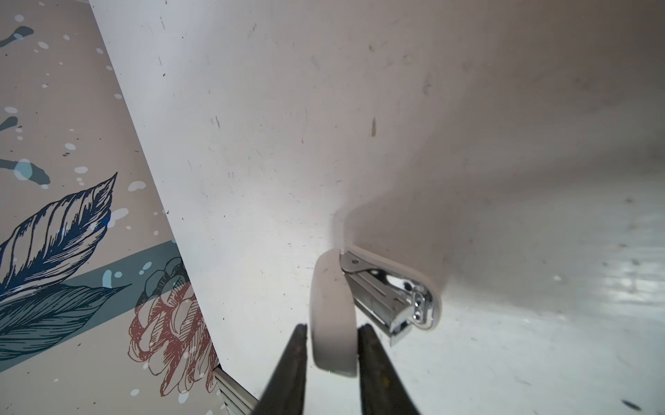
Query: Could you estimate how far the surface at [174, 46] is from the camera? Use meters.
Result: 0.226
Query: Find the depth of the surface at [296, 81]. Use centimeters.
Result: 13.8
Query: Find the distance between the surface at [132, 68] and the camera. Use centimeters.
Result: 32.3
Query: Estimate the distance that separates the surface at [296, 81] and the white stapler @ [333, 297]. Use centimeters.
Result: 11.4
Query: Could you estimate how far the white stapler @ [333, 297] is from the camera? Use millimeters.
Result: 95
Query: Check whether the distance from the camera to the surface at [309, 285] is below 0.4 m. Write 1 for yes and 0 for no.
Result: 1
